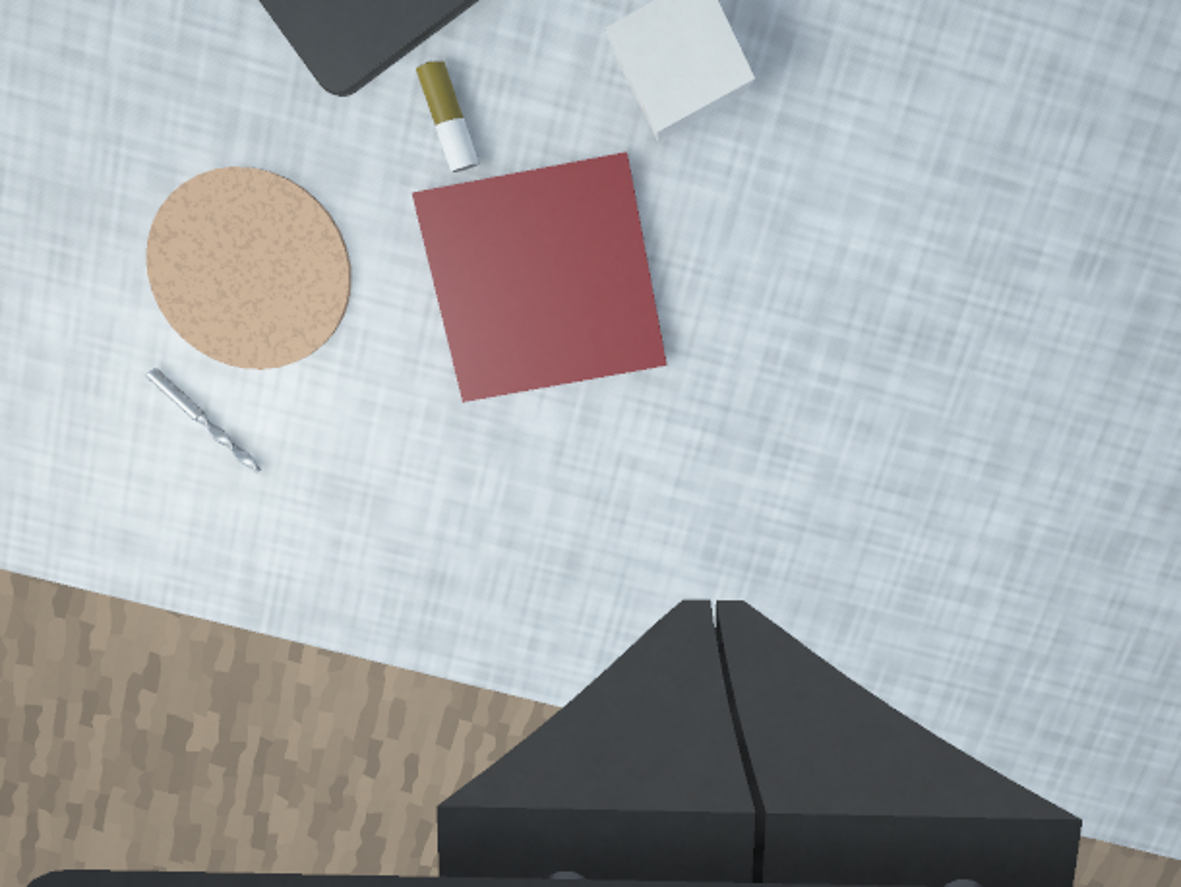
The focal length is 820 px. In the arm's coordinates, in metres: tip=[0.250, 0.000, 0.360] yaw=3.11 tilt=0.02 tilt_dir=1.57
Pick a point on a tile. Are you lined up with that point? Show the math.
Tile: at (541, 277)
Spot straight below the gripper: (681, 346)
Offset right in the image ≈ -0.072 m
Offset up in the image ≈ 0.034 m
Image right, in the arm's axes = (cos(yaw), sin(yaw)) = (cos(3.11), sin(3.11)) = (-1.000, 0.032)
Image up, in the arm's axes = (-sin(yaw), cos(yaw)) = (-0.032, -1.000)
Move = offset right · image right + offset up · image up = -0.072 · (-1.000, 0.032) + 0.034 · (-0.032, -1.000) = (0.071, -0.036) m
New position = tip + move = (0.250, 0.000) + (0.071, -0.036) = (0.321, -0.036) m
Length of the move = √(0.071² + (-0.036)²) = 0.080 m
Lined up (within 0.02 m)? 0.080 ≥ 0.02, so no
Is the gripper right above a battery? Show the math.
Battery: at (448, 115)
Spot straight below the gripper: (681, 346)
Offset right in the image ≈ -0.116 m
Offset up in the image ≈ 0.110 m
Image right, in the arm's axes = (cos(yaw), sin(yaw)) = (cos(3.11), sin(3.11)) = (-1.000, 0.032)
Image up, in the arm's axes = (-sin(yaw), cos(yaw)) = (-0.032, -1.000)
Move = offset right · image right + offset up · image up = -0.116 · (-1.000, 0.032) + 0.110 · (-0.032, -1.000) = (0.112, -0.114) m
New position = tip + move = (0.250, 0.000) + (0.112, -0.114) = (0.362, -0.114) m
Length of the move = √(0.112² + (-0.114)²) = 0.160 m
Lined up (within 0.02 m)? 0.160 ≥ 0.02, so no
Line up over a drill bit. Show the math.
Drill bit: at (200, 417)
Spot straight below the gripper: (681, 346)
Offset right in the image ≈ -0.253 m
Offset up in the image ≈ -0.046 m
Image right, in the arm's axes = (cos(yaw), sin(yaw)) = (cos(3.11), sin(3.11)) = (-1.000, 0.032)
Image up, in the arm's axes = (-sin(yaw), cos(yaw)) = (-0.032, -1.000)
Move = offset right · image right + offset up · image up = -0.253 · (-1.000, 0.032) + (-0.046) · (-0.032, -1.000) = (0.254, 0.038) m
New position = tip + move = (0.250, 0.000) + (0.254, 0.038) = (0.504, 0.038) m
Length of the move = √(0.254² + 0.038²) = 0.257 m
Already lined up (within 0.02 m)? 0.257 ≥ 0.02, so no
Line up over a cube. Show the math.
Cube: at (680, 57)
Spot straight below the gripper: (681, 346)
Offset right in the image ≈ -0.006 m
Offset up in the image ≈ 0.134 m
Image right, in the arm's axes = (cos(yaw), sin(yaw)) = (cos(3.11), sin(3.11)) = (-1.000, 0.032)
Image up, in the arm's axes = (-sin(yaw), cos(yaw)) = (-0.032, -1.000)
Move = offset right · image right + offset up · image up = -0.006 · (-1.000, 0.032) + 0.134 · (-0.032, -1.000) = (0.002, -0.134) m
New position = tip + move = (0.250, 0.000) + (0.002, -0.134) = (0.252, -0.134) m
Length of the move = √(0.002² + (-0.134)²) = 0.134 m
Already lined up (within 0.02 m)? 0.134 ≥ 0.02, so no
